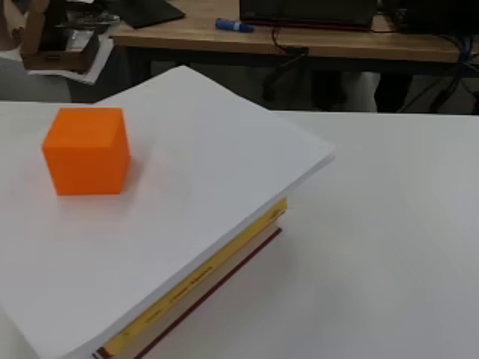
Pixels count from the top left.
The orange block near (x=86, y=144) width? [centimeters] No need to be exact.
~6 centimeters
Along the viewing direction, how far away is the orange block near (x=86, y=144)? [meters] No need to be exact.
~0.32 meters
